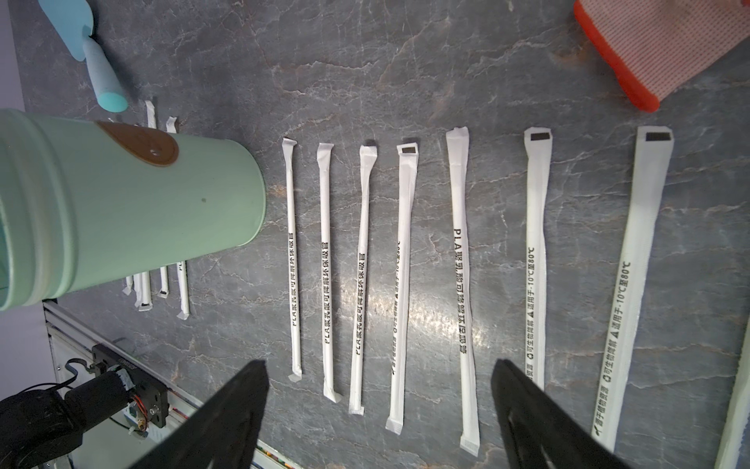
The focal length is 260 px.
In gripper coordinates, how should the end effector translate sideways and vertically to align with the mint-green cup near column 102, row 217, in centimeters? left by 16.1cm, up by 2.5cm
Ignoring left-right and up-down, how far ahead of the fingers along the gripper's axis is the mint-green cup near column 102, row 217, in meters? approximately 0.075m
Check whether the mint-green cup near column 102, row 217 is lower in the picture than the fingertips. no
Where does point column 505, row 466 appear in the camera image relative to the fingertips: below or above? below
